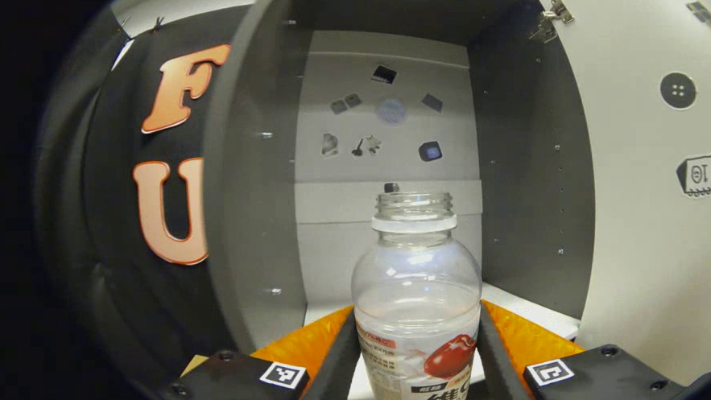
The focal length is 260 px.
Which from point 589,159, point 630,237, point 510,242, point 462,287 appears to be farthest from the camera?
point 510,242

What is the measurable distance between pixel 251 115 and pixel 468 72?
50.4cm

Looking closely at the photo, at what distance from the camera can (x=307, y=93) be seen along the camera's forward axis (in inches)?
17.57

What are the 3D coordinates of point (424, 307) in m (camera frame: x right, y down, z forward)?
(0.026, 0.050, 0.094)

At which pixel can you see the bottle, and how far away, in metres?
[417, 315], 0.093 metres

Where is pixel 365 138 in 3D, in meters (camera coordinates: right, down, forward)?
(0.015, -0.127, 0.454)

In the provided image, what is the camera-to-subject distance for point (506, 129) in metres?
0.369

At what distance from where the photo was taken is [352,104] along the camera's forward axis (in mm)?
456

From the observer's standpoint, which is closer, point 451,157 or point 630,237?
point 630,237

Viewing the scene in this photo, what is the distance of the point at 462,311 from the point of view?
0.094 m

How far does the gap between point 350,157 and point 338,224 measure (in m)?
0.135

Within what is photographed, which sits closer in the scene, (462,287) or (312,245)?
(462,287)

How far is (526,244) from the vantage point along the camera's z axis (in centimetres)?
33.2

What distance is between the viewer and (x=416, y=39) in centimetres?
46.2

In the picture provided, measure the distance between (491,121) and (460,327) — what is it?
1.459 ft

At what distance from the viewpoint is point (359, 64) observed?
1.502 feet

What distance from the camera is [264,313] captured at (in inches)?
7.27

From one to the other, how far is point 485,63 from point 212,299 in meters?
0.901
